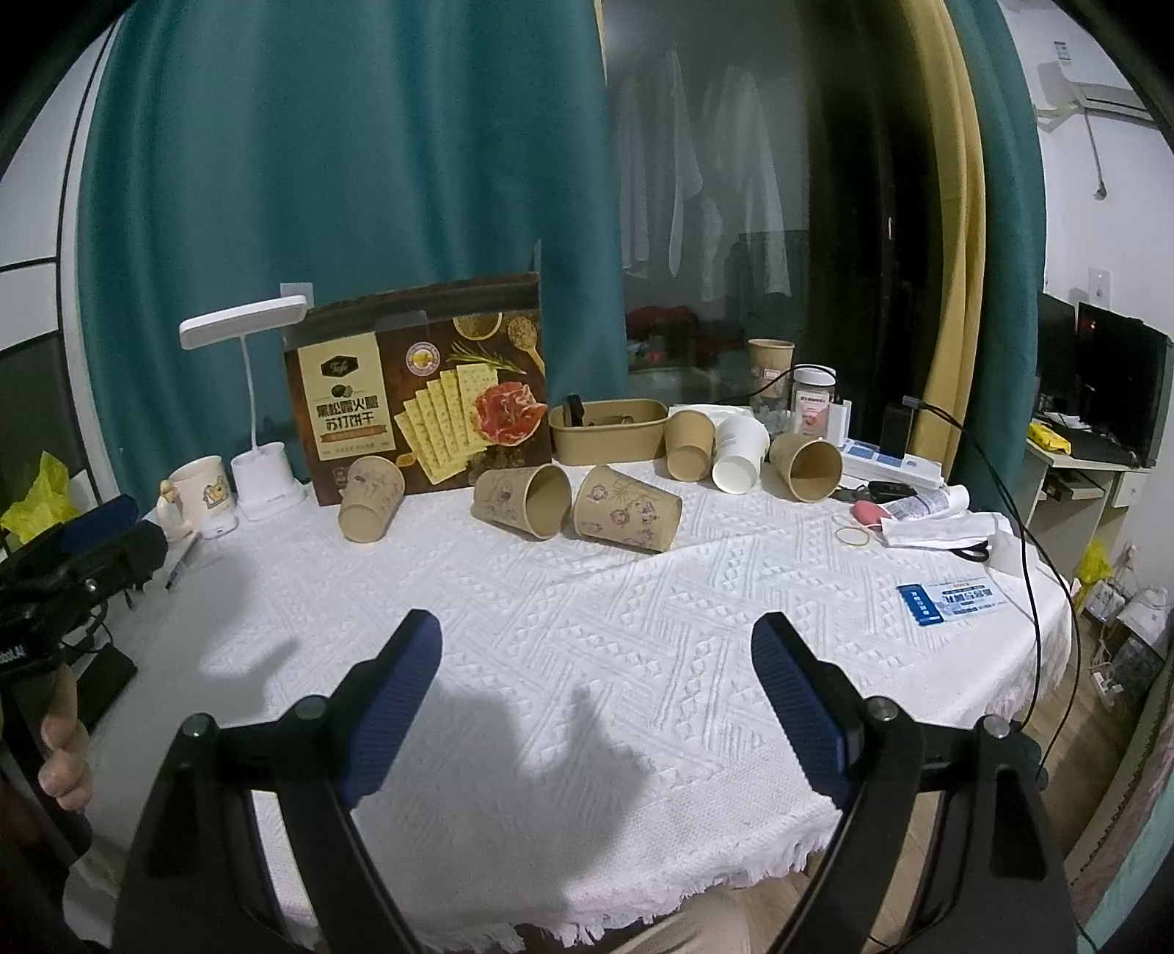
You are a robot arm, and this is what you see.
**If sunlight bounced off a mirror at the yellow drape at (939, 435) and landed on the white cup at (739, 442), which way in the frame would the reflected light travel, right or left?**
Left.

**If the camera were pointing due south, would the white cup at (739, 442) be west or east of the yellow drape at (939, 435)?**
East.

**If the white cup at (739, 442) and the cracker box at (430, 379) were moved into a crowded drawer, which would need the smaller clear patch, the cracker box at (430, 379) or the white cup at (739, 442)?**
The white cup.

